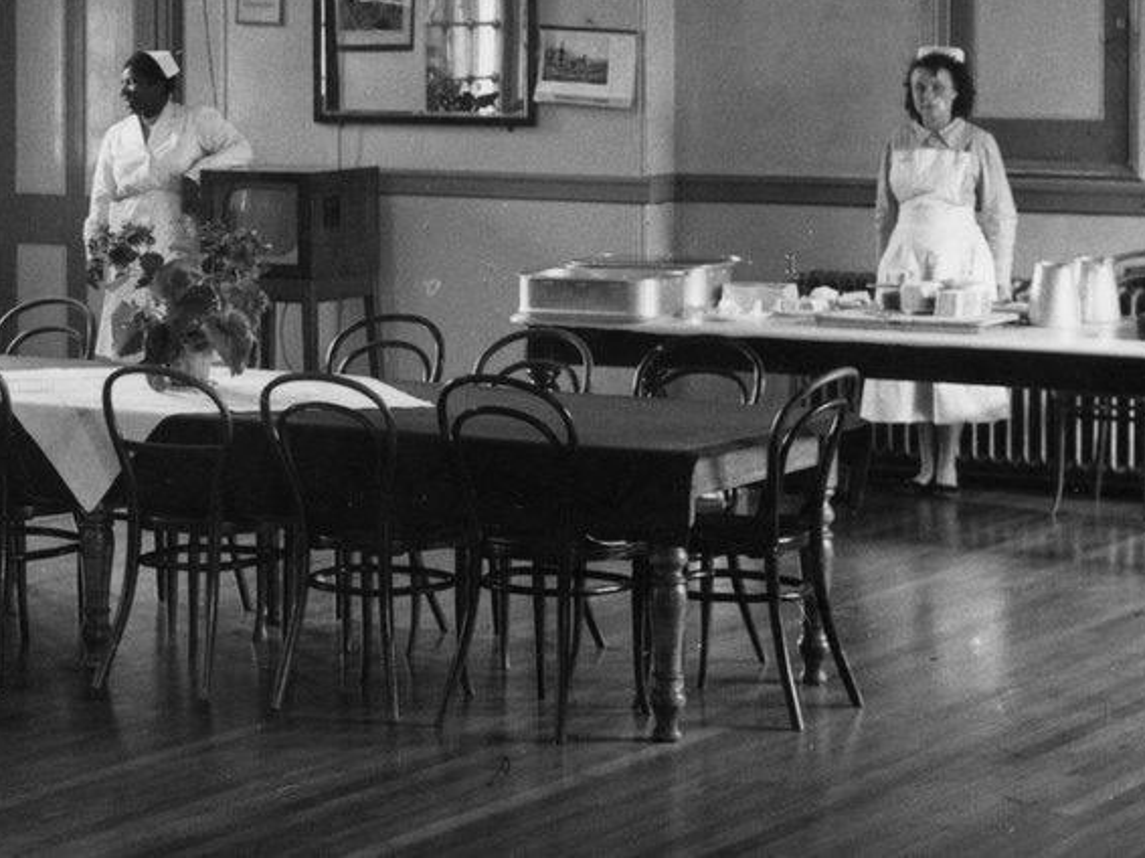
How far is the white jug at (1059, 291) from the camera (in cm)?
877.3
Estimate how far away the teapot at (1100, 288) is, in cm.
885.9
